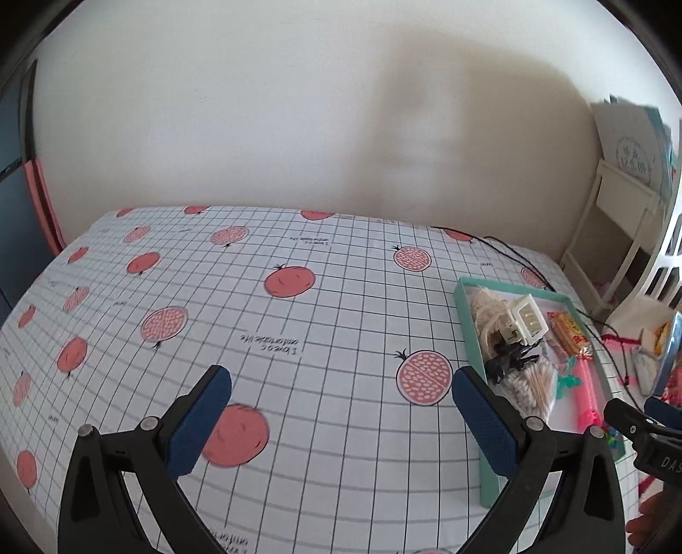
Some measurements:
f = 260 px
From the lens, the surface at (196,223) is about 48 cm away.
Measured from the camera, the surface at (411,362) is 27 cm away.
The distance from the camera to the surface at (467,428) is 21 cm.
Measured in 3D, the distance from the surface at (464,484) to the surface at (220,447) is 23 cm.
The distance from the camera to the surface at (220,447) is 19 cm.
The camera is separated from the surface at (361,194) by 55 cm.
